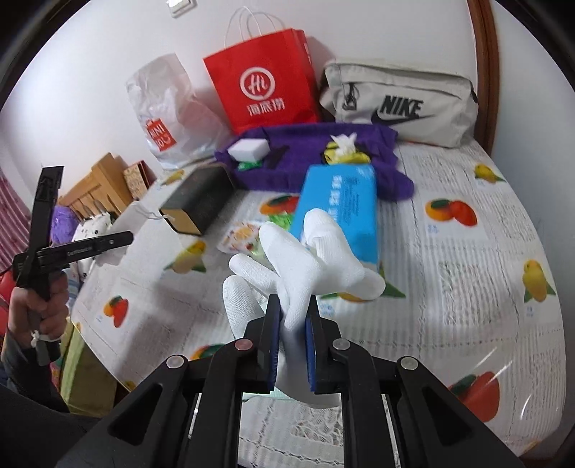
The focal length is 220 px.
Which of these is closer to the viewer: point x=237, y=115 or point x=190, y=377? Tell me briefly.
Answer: Looks like point x=190, y=377.
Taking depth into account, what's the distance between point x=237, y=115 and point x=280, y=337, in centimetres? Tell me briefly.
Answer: roughly 56 cm
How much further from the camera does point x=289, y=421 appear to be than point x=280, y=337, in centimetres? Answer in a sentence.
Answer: Depth difference is 5 cm.
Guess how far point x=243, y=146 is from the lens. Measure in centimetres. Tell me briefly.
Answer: 43 cm or so.
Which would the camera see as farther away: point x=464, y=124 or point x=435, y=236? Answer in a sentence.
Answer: Point x=464, y=124 sits farther back.
